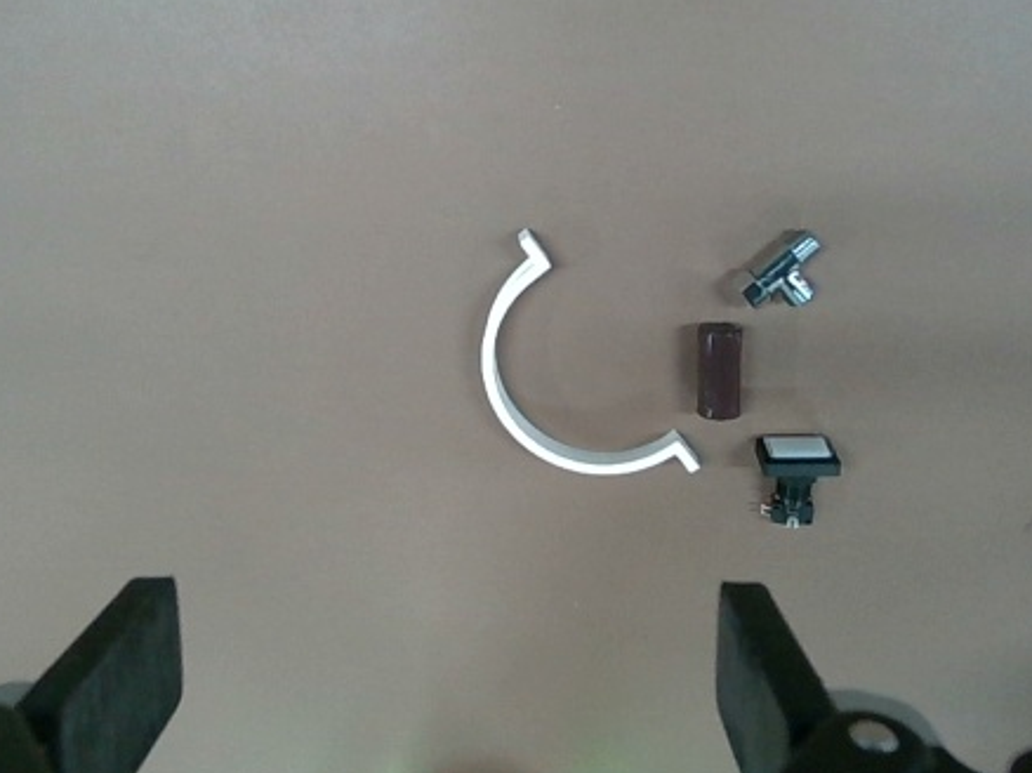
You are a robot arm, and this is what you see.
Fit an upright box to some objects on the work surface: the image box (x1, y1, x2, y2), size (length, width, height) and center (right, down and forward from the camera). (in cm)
black plastic part: [754, 436, 841, 526], [6.6, 5.0, 3.4], [19.0, 6.3, 63.8] cm
white curved plastic part: [481, 229, 700, 476], [19.5, 9.3, 2.0], [3.1, -0.2, 63.3] cm

